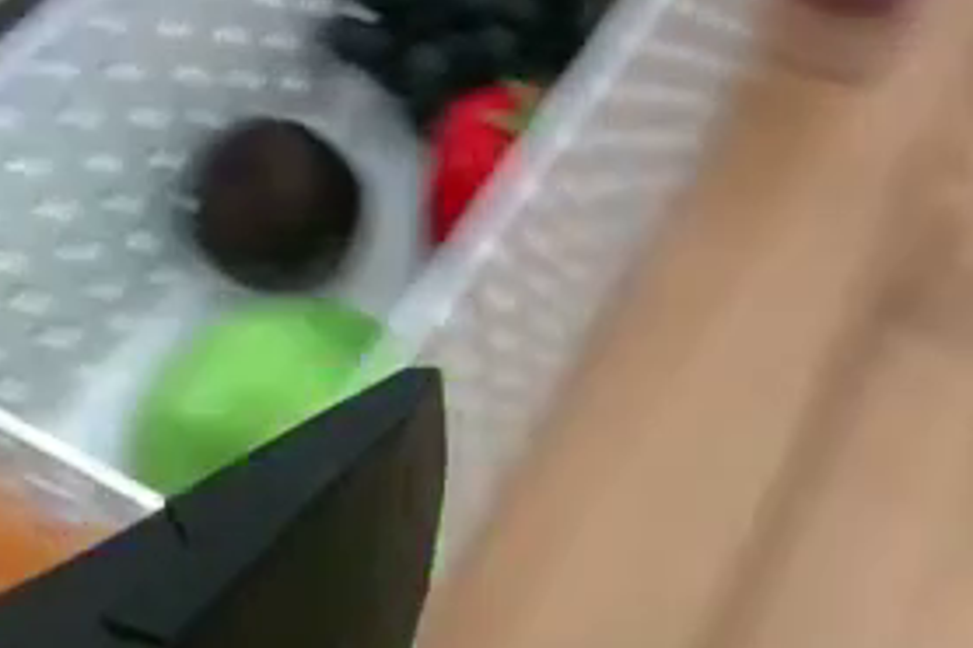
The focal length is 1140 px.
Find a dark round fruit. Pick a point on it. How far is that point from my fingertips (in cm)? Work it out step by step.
Where the fingertips would meet: pixel (755, 409), depth ≈ 11.0 cm
Dark round fruit: pixel (271, 176), depth ≈ 35.2 cm
Ahead = object depth - fingertip depth = 35.2 - 11.0 = 24.2 cm
Right of the fingertips ≈ -12.8 cm
Down from the fingertips ≈ -2.9 cm
Total distance = √(ahead² + right² + down²) = √(24.2² + (-12.8)² + (-2.9)²) = 27.5 cm
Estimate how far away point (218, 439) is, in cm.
27.1
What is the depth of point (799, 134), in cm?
44.5
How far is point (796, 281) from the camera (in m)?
0.403
